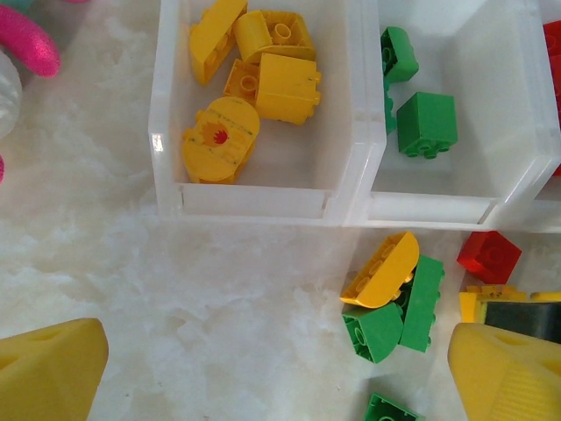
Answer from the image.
### To retreat from the green brick @ (427, 127), should a gripper at the image's centre head right or left in the picture?
left

### Rotate this image 180 degrees: would the green brick @ (427, 127) then appear lower than the yellow block @ (377, 284)?
yes

### Suppose the gripper picks items starting from the bottom of the frame and working up. Which of the yellow block @ (377, 284) or the green brick @ (427, 127) does it pick first?
the yellow block

### If the green brick @ (427, 127) were pushed to the left in the image, would it end up nearer the photo's centre?
yes

